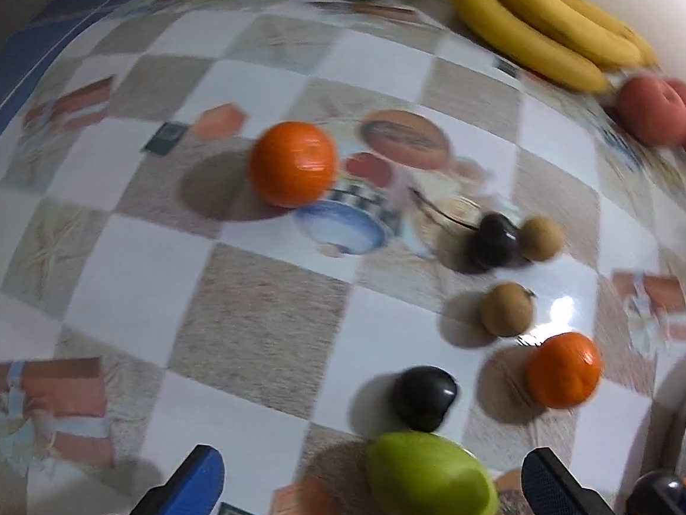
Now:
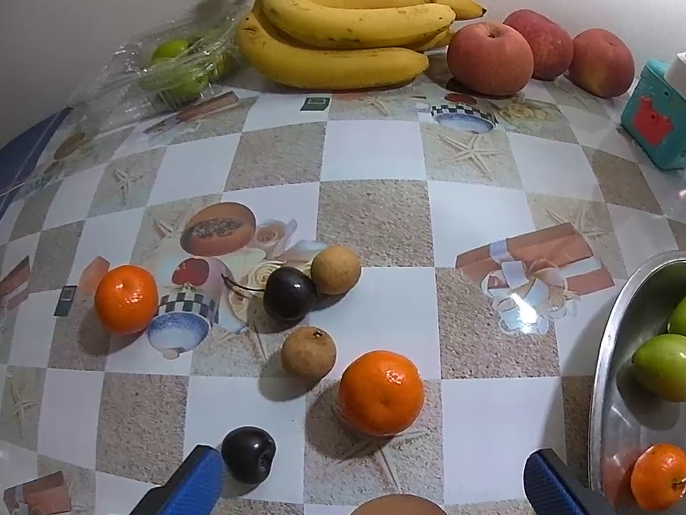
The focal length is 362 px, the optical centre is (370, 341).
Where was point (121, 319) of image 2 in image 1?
[288, 183]
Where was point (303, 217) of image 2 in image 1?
[501, 171]
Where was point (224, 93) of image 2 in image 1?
[406, 8]
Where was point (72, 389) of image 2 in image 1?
[152, 251]
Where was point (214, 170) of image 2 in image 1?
[404, 78]
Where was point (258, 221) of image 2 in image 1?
[454, 152]
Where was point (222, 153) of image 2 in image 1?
[414, 66]
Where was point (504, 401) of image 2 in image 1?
[620, 406]
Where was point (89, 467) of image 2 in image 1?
[156, 362]
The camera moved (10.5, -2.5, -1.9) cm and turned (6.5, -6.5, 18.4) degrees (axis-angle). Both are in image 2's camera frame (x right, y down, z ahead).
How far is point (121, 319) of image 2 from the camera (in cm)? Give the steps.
Match in image 1: (288, 183)
Lens distortion: too large to triangulate
Depth by eye ≈ 16.5 cm
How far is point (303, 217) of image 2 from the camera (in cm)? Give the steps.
Match in image 1: (501, 171)
Lens distortion: too large to triangulate
Depth by eye ≈ 20.7 cm
